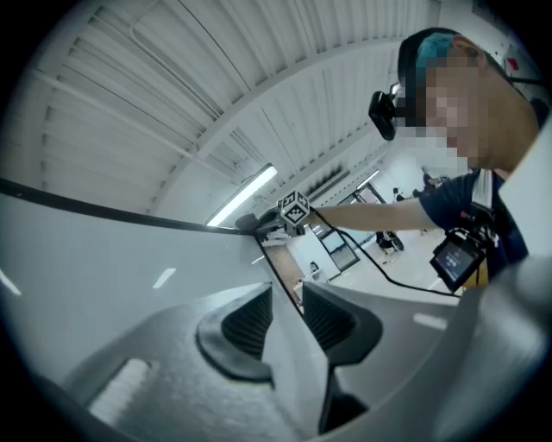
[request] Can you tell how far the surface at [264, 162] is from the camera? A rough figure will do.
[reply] 1.74 m
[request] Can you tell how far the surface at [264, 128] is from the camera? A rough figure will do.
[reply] 1.28 m
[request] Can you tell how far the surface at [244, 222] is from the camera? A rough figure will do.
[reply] 0.43 m
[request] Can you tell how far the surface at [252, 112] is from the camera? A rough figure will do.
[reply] 1.05 m
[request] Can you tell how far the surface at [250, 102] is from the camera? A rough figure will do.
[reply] 0.95 m
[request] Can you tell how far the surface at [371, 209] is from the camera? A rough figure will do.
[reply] 0.34 m
